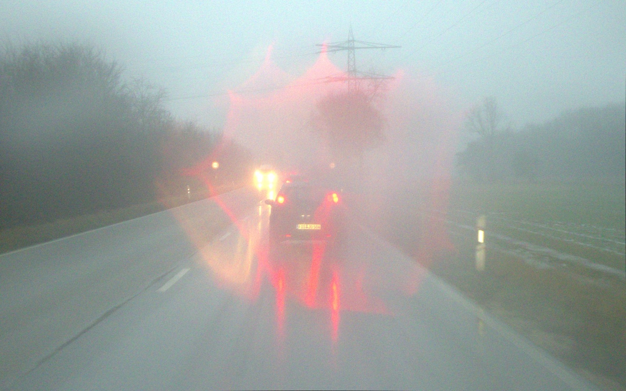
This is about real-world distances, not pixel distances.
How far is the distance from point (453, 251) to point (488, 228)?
653mm

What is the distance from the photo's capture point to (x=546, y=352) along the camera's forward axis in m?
10.1

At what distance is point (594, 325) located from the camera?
11.1 metres

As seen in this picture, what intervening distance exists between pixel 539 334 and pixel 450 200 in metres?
6.23

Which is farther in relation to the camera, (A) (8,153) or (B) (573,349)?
(A) (8,153)

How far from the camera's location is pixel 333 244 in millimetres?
22597

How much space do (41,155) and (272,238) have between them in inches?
899

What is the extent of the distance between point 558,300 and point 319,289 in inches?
377

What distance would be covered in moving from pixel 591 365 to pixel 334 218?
13.6 m

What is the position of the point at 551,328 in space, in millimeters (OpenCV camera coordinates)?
(2440, 1385, 11320)

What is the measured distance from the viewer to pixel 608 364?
30.1ft

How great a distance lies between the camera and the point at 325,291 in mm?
22687

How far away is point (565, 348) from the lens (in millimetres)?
10448

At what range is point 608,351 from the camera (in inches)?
369

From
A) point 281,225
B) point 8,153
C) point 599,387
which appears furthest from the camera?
point 8,153

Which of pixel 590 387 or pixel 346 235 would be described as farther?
pixel 346 235

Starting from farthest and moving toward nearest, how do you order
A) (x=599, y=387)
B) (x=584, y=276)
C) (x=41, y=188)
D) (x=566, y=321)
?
(x=41, y=188) → (x=584, y=276) → (x=566, y=321) → (x=599, y=387)

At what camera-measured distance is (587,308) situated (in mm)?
12389

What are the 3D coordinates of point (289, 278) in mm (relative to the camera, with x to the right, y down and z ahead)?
(-445, 1757, 22709)

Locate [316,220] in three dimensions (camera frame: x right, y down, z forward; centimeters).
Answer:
(12, 58, 2263)

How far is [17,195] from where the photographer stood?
118 ft

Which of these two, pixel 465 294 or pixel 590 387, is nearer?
pixel 590 387

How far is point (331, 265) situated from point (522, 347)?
12480 millimetres
